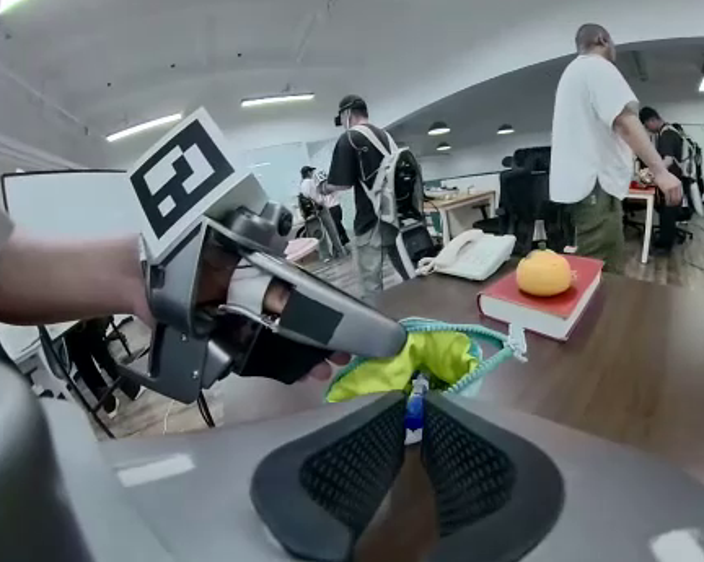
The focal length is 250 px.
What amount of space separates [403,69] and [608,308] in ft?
13.985

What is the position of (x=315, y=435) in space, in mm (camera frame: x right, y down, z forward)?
(-13, 48, 72)

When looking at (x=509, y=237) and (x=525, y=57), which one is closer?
(x=509, y=237)

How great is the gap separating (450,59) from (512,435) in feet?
12.613

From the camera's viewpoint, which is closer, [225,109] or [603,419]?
[603,419]

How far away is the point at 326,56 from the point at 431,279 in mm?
4615

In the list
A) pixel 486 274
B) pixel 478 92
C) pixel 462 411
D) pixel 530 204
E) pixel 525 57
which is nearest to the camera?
pixel 462 411

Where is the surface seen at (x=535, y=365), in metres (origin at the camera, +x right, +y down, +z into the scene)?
(0.248, 0.124, 0.270)

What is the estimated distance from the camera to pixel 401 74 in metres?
3.061

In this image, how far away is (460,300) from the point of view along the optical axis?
50.1 cm

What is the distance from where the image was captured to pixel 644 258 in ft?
4.332

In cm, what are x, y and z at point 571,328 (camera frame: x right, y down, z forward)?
(34.9, 8.3, 29.3)

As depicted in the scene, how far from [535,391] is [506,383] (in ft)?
0.132

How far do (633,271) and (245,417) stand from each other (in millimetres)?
2839

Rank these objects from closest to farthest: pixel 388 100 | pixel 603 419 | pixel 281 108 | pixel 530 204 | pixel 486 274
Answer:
pixel 603 419 → pixel 486 274 → pixel 530 204 → pixel 388 100 → pixel 281 108

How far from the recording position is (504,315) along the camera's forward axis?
37.6 centimetres

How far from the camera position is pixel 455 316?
0.449 m

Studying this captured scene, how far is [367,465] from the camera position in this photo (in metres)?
0.083

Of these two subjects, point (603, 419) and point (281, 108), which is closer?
point (603, 419)

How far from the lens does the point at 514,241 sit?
23.35 inches

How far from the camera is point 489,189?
98.25 inches

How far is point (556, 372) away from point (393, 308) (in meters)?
0.368

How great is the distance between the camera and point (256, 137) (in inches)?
169.85
